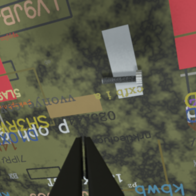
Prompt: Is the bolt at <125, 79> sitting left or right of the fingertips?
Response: right

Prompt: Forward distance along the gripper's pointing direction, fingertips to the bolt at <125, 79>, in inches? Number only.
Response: 4

